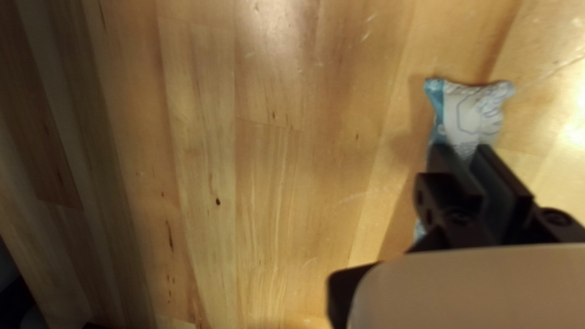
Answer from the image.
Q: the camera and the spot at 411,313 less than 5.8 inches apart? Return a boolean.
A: true
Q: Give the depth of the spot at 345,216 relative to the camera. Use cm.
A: around 20.1 centimeters
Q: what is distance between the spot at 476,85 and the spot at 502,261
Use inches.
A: around 3.8 inches
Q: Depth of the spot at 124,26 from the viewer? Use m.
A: around 0.173 meters
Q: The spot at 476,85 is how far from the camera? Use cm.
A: around 14.7 centimeters
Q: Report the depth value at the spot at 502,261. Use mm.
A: around 73 millimeters
